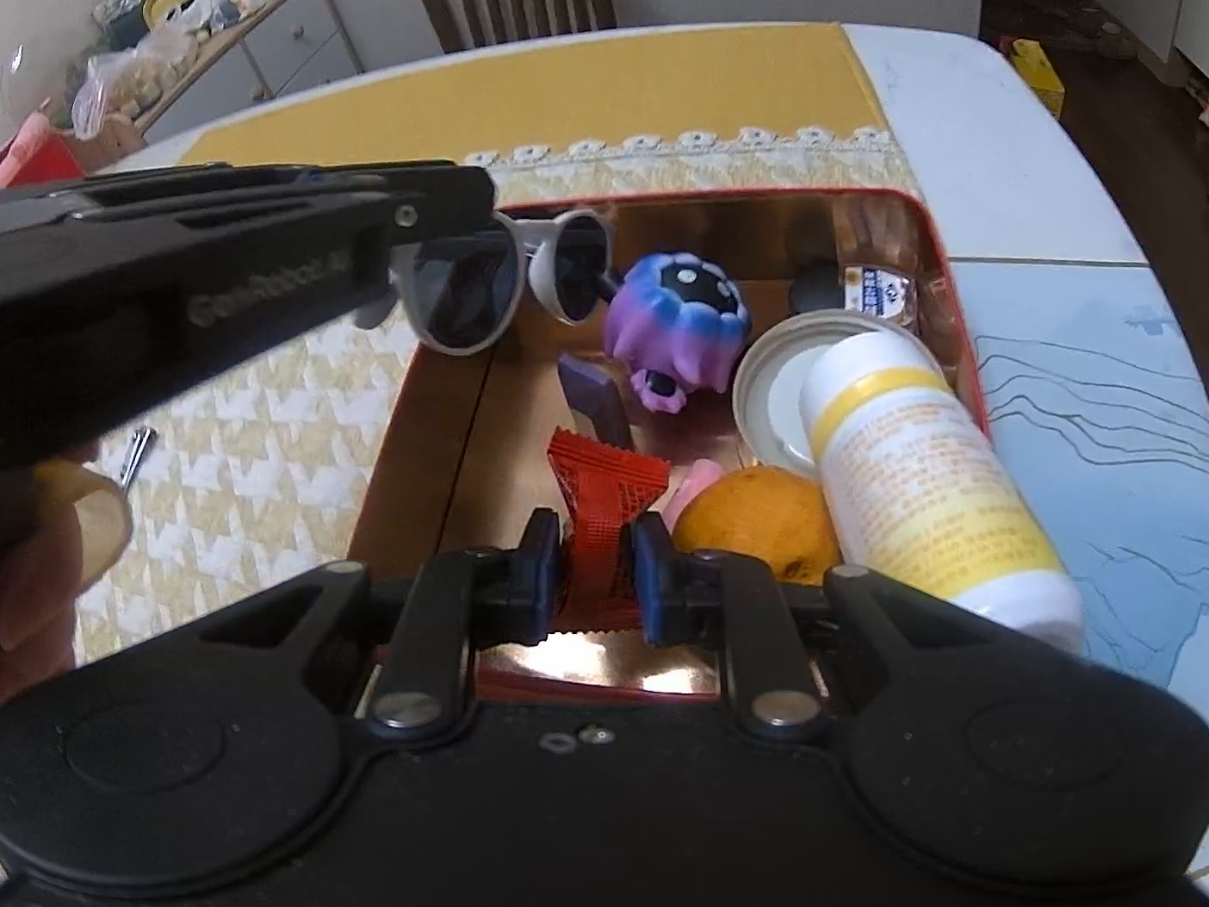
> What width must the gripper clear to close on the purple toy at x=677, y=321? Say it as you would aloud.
Five centimetres.
